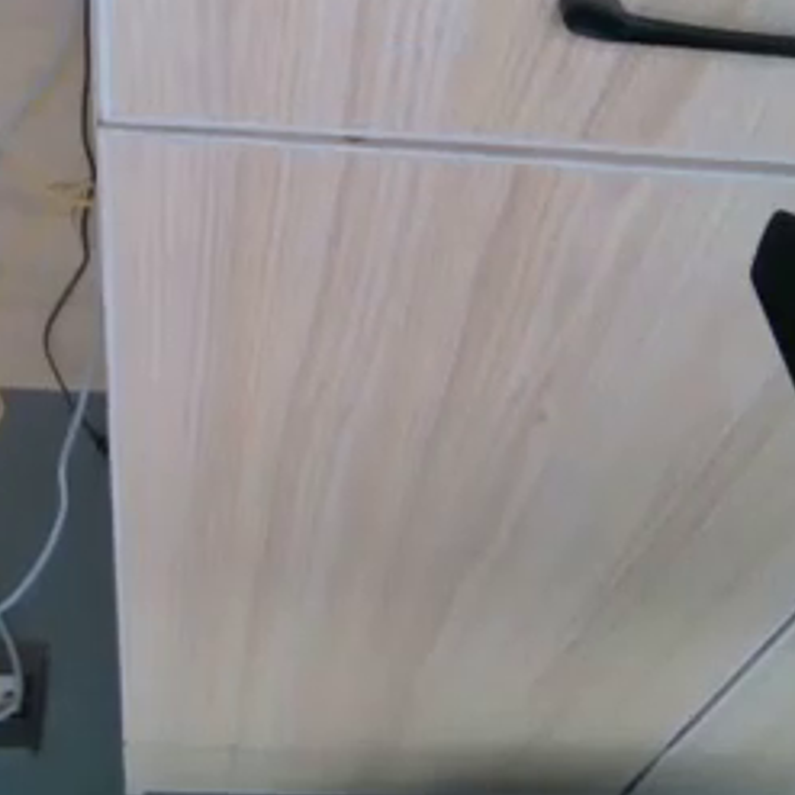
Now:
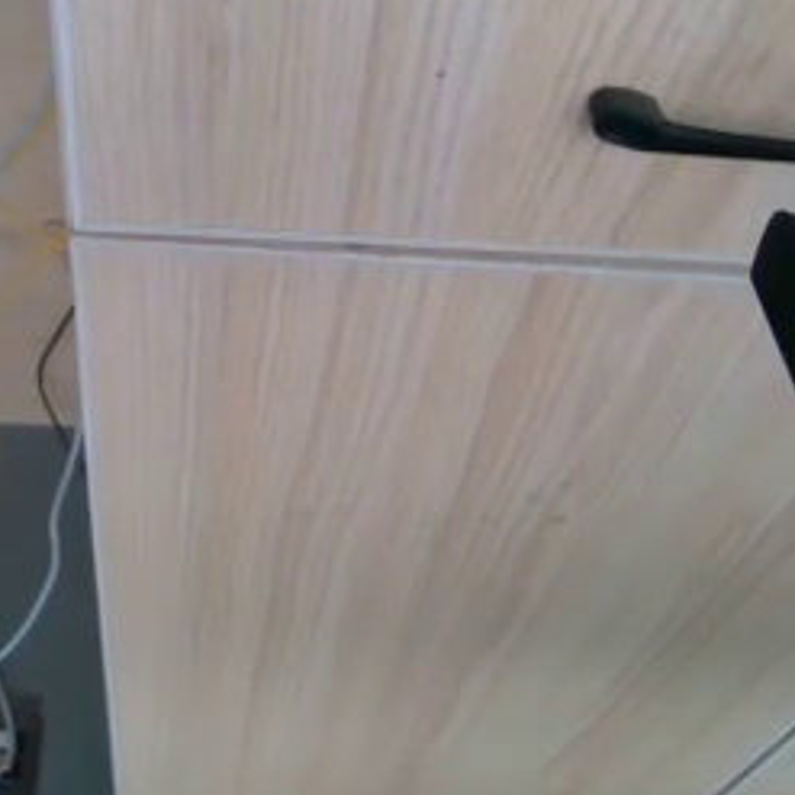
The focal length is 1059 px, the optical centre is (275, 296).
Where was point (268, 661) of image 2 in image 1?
[271, 568]
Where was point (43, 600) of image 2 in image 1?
[51, 546]
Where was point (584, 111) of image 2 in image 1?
[556, 7]
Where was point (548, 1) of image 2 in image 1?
out of view
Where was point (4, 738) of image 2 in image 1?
[12, 682]
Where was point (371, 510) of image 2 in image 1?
[368, 409]
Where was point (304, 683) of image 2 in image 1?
[304, 592]
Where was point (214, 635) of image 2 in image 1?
[221, 540]
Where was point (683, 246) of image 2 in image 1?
[647, 140]
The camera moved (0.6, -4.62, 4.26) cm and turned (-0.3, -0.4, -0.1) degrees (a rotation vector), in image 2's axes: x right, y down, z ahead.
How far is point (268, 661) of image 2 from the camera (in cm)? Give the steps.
In image 1: (271, 568)
Lens distortion: small
With the camera's turn undone = (271, 568) rotated by (0.3, 0.4, 0.1) degrees = (278, 562)
Parallax in y = 562 - 661 = -99 px
Pixels from centre = 562 - 296 = 266 px
Depth = (focal length * move down - pixels from centre * move ahead) / parallax = (1059 * (-4.62) - 266 * 4.26) / (-99) = (-4892.58 - 1133.16) / (-99) = -6025.74 / (-99) = 60.9 cm
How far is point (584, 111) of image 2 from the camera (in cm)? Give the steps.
In image 1: (556, 7)
Lens distortion: small
With the camera's turn undone = (556, 7) rotated by (0.3, 0.4, 0.1) degrees = (565, 1)
Parallax in y = 1 - 111 = -110 px
Pixels from centre = 1 - 296 = -295 px
Depth = (focal length * move down - pixels from centre * move ahead) / parallax = (1059 * (-4.62) - (-295) * 4.26) / (-110) = (-4892.58 - (-1256.7)) / (-110) = -3635.88 / (-110) = 33.1 cm
